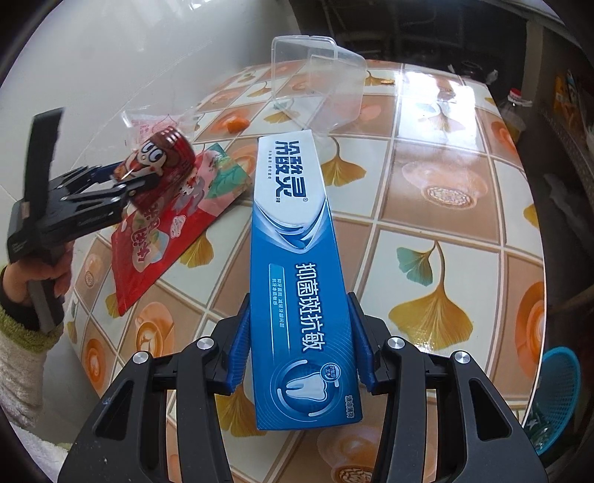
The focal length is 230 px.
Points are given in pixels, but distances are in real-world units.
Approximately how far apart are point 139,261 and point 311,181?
20.6 cm

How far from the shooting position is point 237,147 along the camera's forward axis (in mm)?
253

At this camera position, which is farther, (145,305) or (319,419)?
(145,305)

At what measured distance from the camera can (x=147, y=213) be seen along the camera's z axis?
0.223 m

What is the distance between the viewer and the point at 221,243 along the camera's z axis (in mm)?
183

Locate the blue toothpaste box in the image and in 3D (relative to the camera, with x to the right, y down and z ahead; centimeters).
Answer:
(297, 260), at (-0.3, 0.8, 11.1)

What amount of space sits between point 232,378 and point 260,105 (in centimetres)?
35.5

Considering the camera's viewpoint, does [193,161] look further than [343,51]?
Yes

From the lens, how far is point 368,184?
0.560 ft

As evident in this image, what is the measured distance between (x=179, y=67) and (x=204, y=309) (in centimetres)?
56.3

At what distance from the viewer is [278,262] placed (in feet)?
0.366

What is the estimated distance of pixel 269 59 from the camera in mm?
649

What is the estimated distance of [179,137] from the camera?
0.641 feet

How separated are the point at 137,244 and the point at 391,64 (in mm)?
462

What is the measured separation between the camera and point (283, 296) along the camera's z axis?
0.335 feet

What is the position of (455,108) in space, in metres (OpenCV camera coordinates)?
(0.179, -0.160, 0.189)

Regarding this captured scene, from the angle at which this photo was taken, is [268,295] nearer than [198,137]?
Yes

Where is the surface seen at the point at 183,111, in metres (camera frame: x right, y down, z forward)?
(-0.292, -0.321, 0.427)
